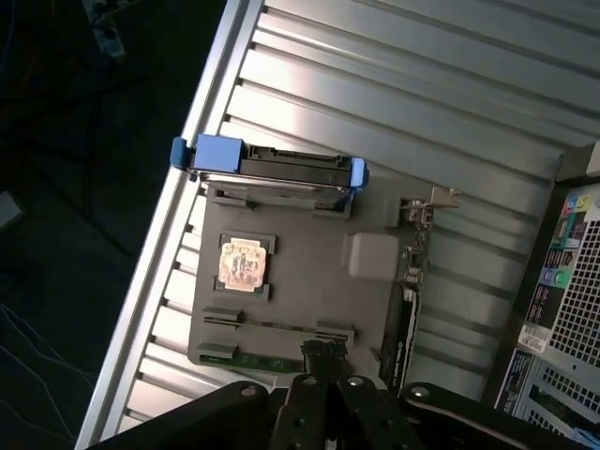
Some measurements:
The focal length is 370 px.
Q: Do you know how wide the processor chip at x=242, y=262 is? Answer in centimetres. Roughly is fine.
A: around 4 cm
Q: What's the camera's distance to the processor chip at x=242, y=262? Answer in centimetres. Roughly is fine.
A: around 35 cm
